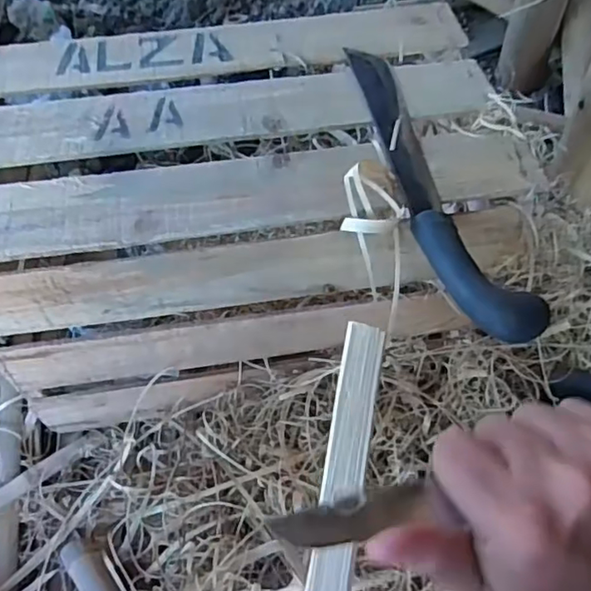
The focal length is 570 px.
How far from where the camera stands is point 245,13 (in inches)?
55.38

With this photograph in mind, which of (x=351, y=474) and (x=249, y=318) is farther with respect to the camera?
(x=249, y=318)

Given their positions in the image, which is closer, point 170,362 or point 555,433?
point 555,433

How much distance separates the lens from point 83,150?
0.584 m

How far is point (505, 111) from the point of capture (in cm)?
60.7

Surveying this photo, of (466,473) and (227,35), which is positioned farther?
(227,35)

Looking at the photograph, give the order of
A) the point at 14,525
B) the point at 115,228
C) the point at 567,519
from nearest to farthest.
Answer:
the point at 567,519, the point at 115,228, the point at 14,525

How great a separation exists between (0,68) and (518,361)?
69.0 centimetres

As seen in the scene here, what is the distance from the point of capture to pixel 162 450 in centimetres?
73.7

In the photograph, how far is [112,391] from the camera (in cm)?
72.6

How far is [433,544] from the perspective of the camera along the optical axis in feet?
0.672

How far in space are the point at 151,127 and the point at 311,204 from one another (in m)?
0.202

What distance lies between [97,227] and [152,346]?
167 mm

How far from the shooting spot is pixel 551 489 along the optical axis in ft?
0.693

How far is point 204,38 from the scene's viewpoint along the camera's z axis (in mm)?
704

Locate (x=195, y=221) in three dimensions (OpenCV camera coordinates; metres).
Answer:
(-0.093, -0.068, 0.534)

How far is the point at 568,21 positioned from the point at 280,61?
76.0 cm

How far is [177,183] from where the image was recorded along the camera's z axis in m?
0.557

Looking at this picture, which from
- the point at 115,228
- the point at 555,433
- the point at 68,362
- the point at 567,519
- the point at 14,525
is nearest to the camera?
the point at 567,519

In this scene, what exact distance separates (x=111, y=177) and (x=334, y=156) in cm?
22.0

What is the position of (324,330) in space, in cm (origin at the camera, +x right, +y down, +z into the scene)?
(3.2, 4.1, 65.8)

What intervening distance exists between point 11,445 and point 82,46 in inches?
20.87

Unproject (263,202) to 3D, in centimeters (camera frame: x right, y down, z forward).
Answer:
(-3.0, -8.6, 53.9)
